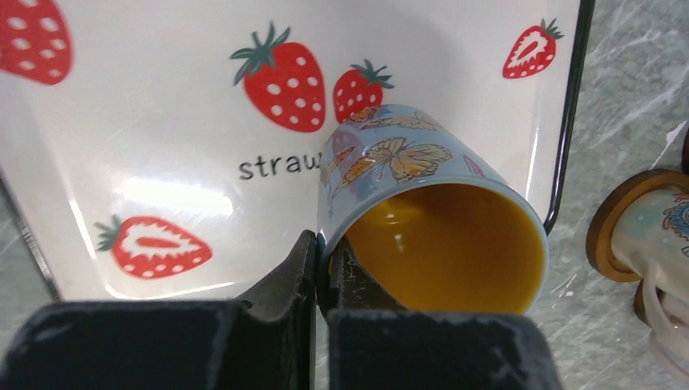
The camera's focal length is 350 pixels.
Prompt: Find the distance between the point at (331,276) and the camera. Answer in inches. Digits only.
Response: 3.7

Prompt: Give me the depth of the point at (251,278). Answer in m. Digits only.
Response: 0.252

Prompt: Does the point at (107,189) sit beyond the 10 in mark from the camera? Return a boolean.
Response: False

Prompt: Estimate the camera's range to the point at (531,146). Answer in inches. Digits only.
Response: 10.2

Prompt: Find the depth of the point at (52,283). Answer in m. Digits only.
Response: 0.220

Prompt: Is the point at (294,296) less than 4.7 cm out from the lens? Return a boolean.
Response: False

